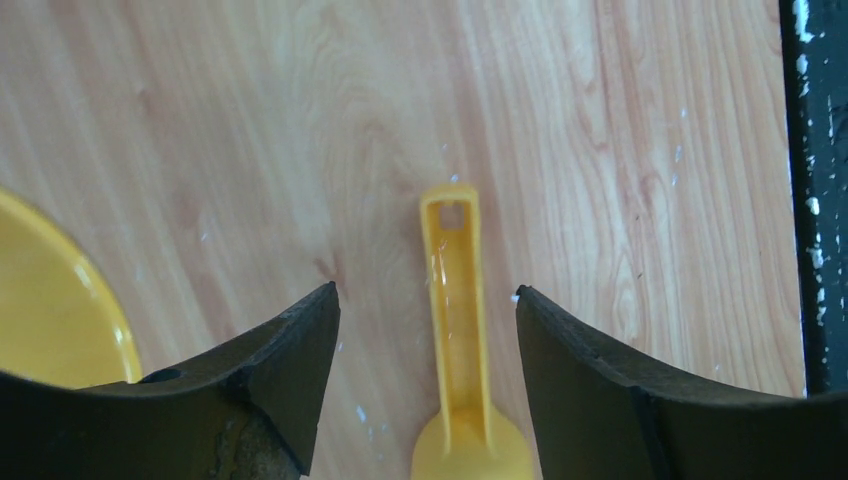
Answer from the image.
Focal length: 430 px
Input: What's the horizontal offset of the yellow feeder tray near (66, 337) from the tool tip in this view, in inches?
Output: Roughly 7in to the left.
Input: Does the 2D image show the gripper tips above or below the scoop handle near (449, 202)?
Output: The gripper tips appear below the scoop handle near (449, 202) in the 2D image.
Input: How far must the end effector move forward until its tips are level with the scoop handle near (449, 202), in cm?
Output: 5cm in the pointing direction.
